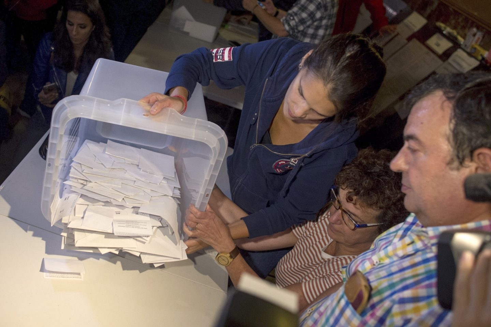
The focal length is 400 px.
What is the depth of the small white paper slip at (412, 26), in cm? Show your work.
Edges: (399, 34), (421, 15)
Actual size ≈ 21.9 cm
Size in pixels = √((421 − 399)² + (34 − 15)²) = 29 px
Depth = focal length × actual size / size in pixels = 400 × 21.9 / 29 = 302.1 cm
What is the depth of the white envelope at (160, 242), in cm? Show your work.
Edges: (134, 249), (181, 257)
Actual size ≈ 15.1 cm
Size in pixels = √((181 − 134)² + (257 − 249)²) = 48 px
Depth = focal length × actual size / size in pixels = 400 × 15.1 / 48 = 125.8 cm
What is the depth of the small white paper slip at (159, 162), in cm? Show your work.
Edges: (139, 159), (175, 168)
Actual size ≈ 12.3 cm
Size in pixels = √((175 − 139)² + (168 − 159)²) = 37 px
Depth = focal length × actual size / size in pixels = 400 × 12.3 / 37 = 133.0 cm
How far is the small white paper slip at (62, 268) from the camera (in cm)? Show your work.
Edges: (40, 267), (84, 270)
Actual size ≈ 13.2 cm
Size in pixels = √((84 − 40)² + (270 − 267)²) = 44 px
Depth = focal length × actual size / size in pixels = 400 × 13.2 / 44 = 120.0 cm
